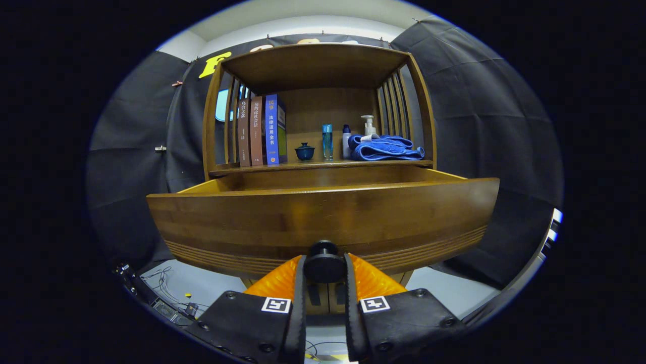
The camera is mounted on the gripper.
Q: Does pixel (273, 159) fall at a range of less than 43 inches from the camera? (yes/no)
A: yes
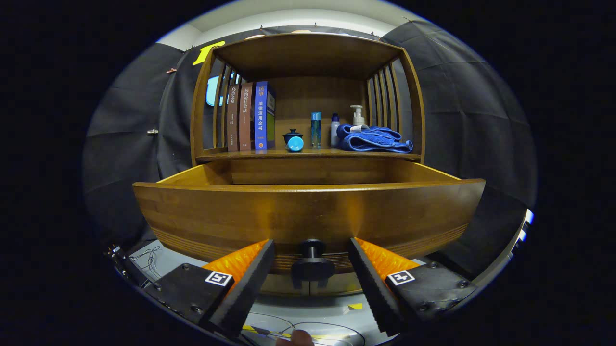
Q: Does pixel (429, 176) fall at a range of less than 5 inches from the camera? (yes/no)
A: no
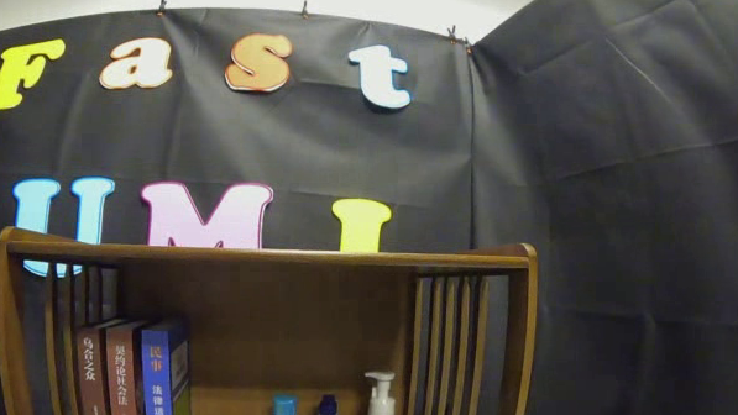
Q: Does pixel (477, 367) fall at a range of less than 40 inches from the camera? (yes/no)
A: yes
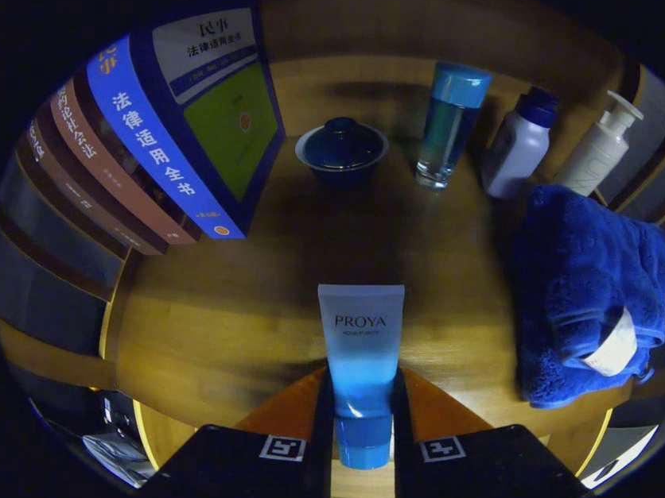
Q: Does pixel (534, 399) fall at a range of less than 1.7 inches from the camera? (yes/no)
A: no
